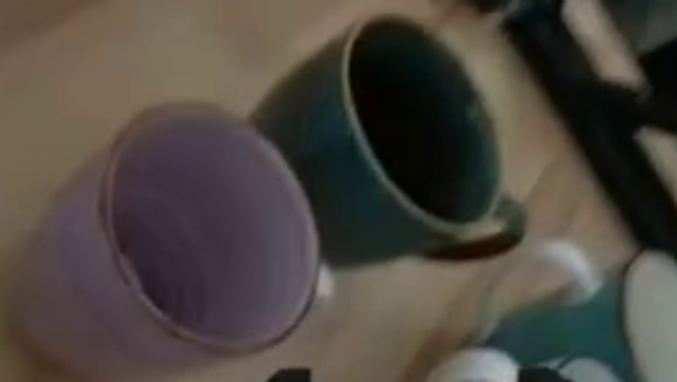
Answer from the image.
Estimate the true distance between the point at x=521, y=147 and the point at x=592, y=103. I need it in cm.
Looks like 8.6 cm.
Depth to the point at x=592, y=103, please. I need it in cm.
It's roughly 67.8 cm from the lens.
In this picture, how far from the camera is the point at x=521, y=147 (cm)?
Roughly 63.6 cm.
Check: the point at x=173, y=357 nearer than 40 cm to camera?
yep
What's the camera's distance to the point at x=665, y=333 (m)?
Estimated at 0.430 m.
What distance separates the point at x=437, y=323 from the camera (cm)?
Estimated at 49.7 cm.
